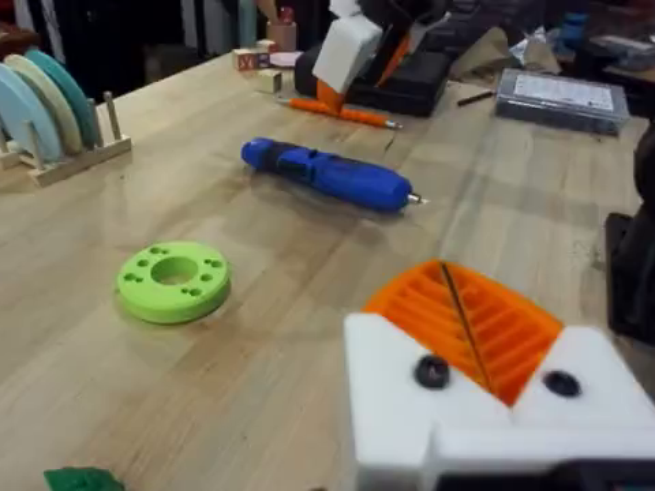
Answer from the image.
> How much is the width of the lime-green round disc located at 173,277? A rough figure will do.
About 9 centimeters
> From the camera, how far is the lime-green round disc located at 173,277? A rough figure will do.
About 43 centimeters
